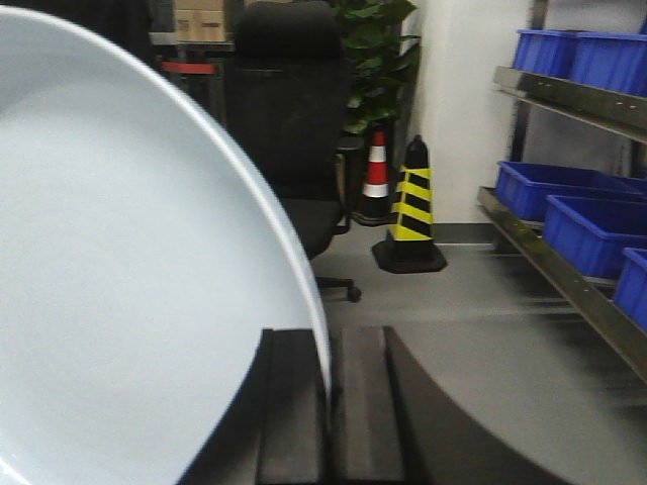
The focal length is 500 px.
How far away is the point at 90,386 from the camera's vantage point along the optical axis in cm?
16.4

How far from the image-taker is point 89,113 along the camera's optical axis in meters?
0.146

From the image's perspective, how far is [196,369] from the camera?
15.2 cm

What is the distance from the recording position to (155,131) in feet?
0.451

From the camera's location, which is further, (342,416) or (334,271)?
(334,271)

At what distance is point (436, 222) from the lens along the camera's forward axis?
2.529 m

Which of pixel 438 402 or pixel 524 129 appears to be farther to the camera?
pixel 524 129

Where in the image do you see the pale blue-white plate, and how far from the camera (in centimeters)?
(122, 263), 15.4 centimeters

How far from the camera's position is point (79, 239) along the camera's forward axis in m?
0.157

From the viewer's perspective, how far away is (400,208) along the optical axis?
7.447ft

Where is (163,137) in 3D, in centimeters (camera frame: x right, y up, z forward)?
(-4.4, 2.4, 13.8)

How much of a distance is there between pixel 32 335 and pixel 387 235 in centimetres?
229.2

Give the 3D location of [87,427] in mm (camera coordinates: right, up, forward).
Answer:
(-78, -67, 166)

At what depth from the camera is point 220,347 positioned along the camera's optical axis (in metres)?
0.149

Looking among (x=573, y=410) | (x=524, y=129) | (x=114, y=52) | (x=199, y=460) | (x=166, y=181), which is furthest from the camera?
(x=524, y=129)

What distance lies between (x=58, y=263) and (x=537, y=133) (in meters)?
2.412

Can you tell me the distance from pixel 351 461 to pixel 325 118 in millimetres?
1823

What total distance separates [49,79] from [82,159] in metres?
0.024
